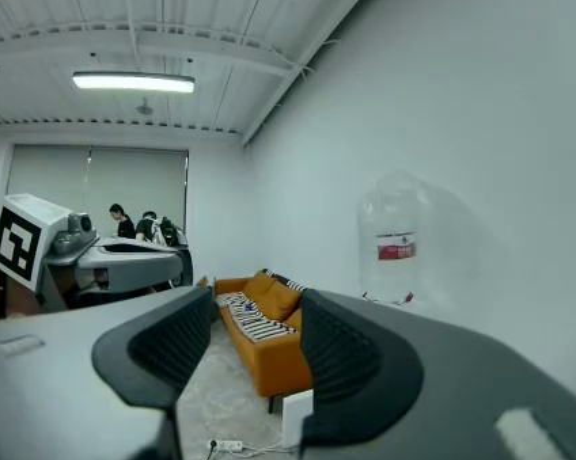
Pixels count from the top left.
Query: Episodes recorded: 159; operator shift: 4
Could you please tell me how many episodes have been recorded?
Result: 159 episodes have been recorded.
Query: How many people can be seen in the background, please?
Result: Two people can be seen in the background.
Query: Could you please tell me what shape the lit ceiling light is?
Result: The lit ceiling light is a long, narrow rectangle.
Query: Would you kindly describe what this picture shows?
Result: The picture shows a white-walled room seen from between two dark gripper fingers, with an orange sofa holding a striped black-and-white cloth, a large clear plastic container with a red label on the right, and people and robotic equipment on the left.
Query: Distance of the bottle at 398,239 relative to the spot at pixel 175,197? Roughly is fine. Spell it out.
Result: three hundred eighteen centimetres
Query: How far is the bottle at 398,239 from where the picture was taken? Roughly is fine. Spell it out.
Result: seventy-eight centimetres
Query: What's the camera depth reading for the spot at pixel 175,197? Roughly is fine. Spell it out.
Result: two hundred ninety-nine centimetres
